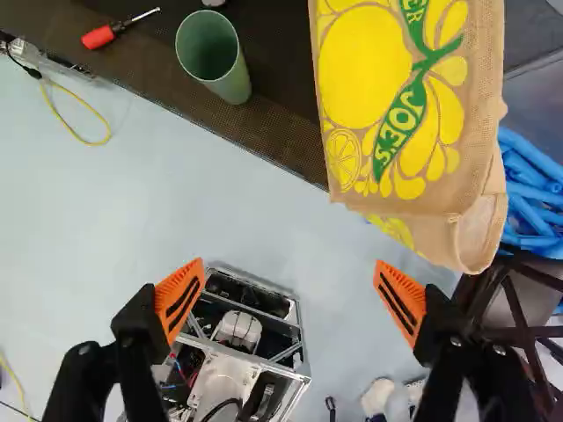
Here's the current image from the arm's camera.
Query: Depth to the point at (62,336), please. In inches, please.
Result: Roughly 51 in.
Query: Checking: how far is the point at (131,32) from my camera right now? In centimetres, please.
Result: Roughly 41 cm.
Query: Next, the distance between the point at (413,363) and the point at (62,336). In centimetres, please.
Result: Roughly 233 cm.
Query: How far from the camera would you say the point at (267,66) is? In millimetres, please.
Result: Roughly 433 mm.
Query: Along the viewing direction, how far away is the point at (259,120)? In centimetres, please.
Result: Roughly 46 cm.
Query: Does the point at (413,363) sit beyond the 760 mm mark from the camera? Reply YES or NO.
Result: YES.
